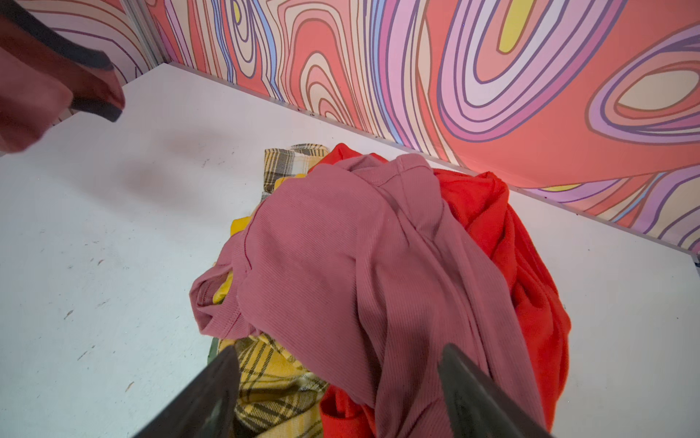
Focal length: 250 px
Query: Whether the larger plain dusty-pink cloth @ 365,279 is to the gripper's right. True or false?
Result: True
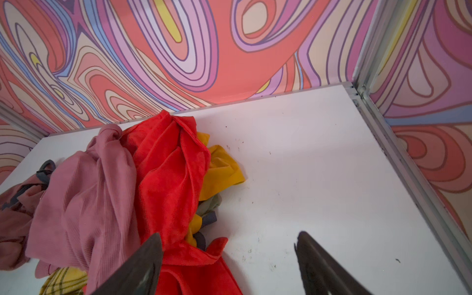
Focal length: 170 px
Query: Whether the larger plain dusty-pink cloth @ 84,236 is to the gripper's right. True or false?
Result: False
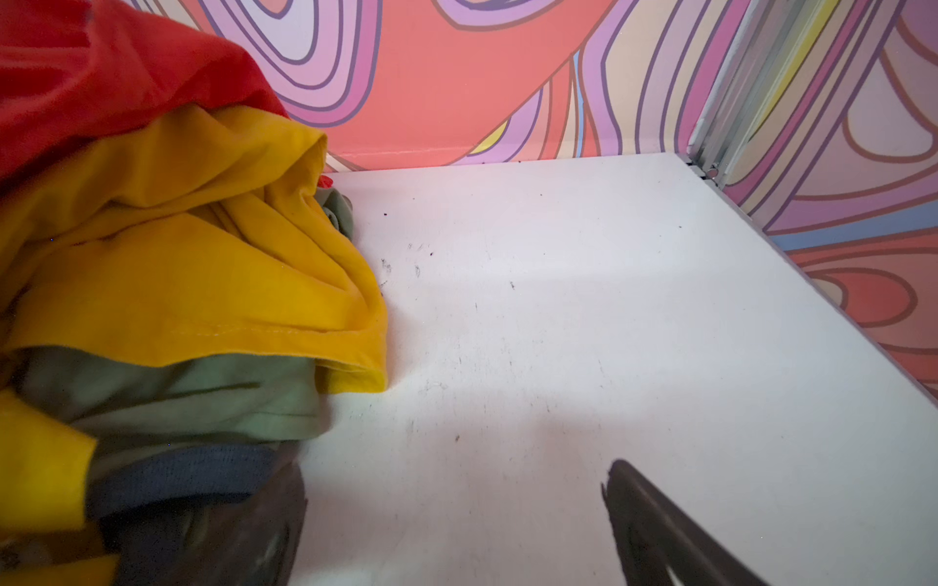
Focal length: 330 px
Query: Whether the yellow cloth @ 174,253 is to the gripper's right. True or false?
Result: False
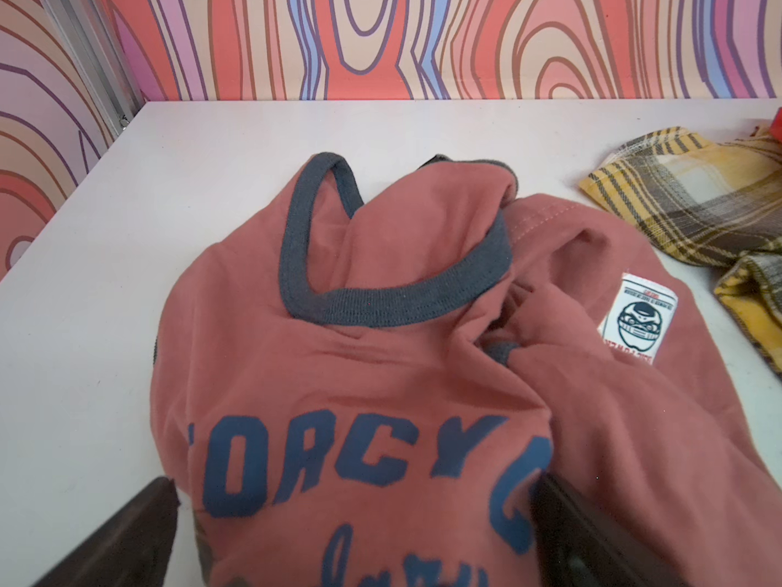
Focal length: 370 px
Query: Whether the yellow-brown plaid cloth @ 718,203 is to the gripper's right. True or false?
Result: True
